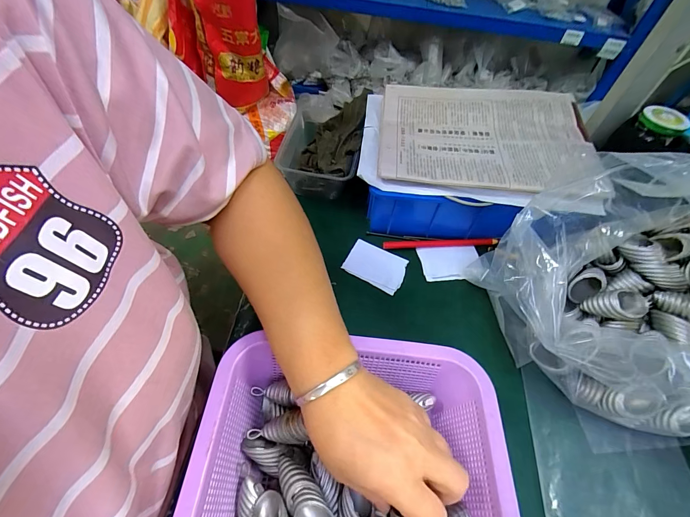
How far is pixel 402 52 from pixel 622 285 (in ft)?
7.028

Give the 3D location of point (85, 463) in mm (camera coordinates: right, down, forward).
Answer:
(-127, 100, 162)

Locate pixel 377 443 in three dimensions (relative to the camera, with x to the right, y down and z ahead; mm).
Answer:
(21, 116, 208)

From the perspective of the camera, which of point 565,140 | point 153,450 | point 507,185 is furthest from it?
point 565,140

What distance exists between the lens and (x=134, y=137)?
0.593 ft

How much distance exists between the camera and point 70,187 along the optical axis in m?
0.150

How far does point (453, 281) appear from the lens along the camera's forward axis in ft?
1.398

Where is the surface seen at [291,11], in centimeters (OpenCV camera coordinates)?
(-29.9, -138.7, 186.1)

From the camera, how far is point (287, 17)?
188.0 cm

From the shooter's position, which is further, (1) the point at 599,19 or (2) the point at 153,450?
(1) the point at 599,19

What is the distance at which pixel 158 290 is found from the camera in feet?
0.641

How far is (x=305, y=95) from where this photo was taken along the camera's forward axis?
1.784 meters

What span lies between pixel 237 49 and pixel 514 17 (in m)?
1.302

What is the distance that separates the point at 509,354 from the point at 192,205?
0.350 m

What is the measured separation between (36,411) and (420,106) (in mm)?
502

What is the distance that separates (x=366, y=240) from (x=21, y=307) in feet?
1.185

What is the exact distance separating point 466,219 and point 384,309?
0.161 meters

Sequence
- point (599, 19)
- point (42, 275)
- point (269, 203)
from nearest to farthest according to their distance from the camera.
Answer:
point (42, 275) → point (269, 203) → point (599, 19)

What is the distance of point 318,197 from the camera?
501 mm

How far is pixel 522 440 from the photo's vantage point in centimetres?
32.7

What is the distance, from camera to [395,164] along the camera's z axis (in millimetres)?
401

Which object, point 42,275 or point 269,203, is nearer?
point 42,275

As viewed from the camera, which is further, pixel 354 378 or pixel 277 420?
pixel 277 420
